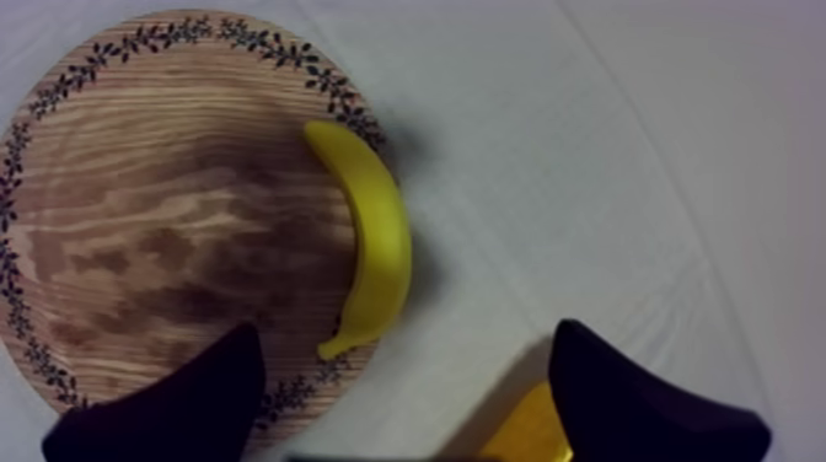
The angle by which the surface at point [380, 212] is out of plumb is 79 degrees.
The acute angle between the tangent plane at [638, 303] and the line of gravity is 90 degrees.
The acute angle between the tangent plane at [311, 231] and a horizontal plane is 5 degrees.
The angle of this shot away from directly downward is 17 degrees.
